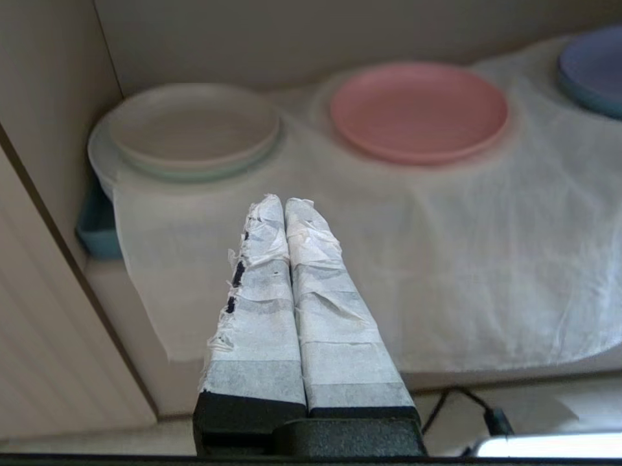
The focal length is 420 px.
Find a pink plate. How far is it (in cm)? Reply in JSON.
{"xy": [421, 114], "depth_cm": 50.3}
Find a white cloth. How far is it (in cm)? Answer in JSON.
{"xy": [502, 244], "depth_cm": 44.5}
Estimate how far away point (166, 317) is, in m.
0.485
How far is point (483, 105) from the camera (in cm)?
49.1
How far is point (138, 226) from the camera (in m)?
0.424
